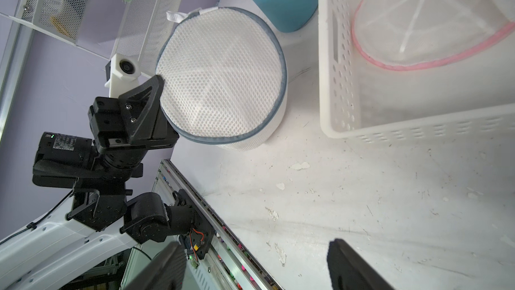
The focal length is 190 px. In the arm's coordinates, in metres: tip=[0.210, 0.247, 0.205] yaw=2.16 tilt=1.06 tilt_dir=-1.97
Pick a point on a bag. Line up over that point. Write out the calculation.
Bag: pixel (220, 73)
Where the gripper would land: (369, 232)
Gap right in the picture ≈ -0.082 m
Gap up in the picture ≈ 0.161 m
Picture right, in the arm's axes = (cos(yaw), sin(yaw)) = (cos(2.16), sin(2.16)) = (-0.556, 0.831)
Picture up, in the arm's axes = (-sin(yaw), cos(yaw)) = (-0.831, -0.556)
Move = gap right × picture right + gap up × picture up = -0.082 × (-0.556, 0.831) + 0.161 × (-0.831, -0.556) = (-0.088, -0.158) m
New position = tip + move = (0.210, 0.247) + (-0.088, -0.158) = (0.122, 0.089) m
Distance to move = √((-0.088)² + (-0.158)²) = 0.181 m
Lined up before the move (within 0.02 m)? 0.181 ≥ 0.02, so no
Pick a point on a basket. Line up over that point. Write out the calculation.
Basket: pixel (326, 64)
Where the gripper would land: (369, 232)
Gap right in the picture ≈ 0.010 m (measured parallel to the ground, though from here the point appears left of the landing spot)
Gap up in the picture ≈ 0.166 m
Picture right, in the arm's axes = (cos(yaw), sin(yaw)) = (cos(2.16), sin(2.16)) = (-0.556, 0.831)
Picture up, in the arm's axes = (-sin(yaw), cos(yaw)) = (-0.831, -0.556)
Move = gap right × picture right + gap up × picture up = 0.010 × (-0.556, 0.831) + 0.166 × (-0.831, -0.556) = (-0.144, -0.084) m
New position = tip + move = (0.210, 0.247) + (-0.144, -0.084) = (0.066, 0.163) m
Distance to move = √((-0.144)² + (-0.084)²) = 0.167 m
Lined up before the move (within 0.02 m)? 0.167 ≥ 0.02, so no
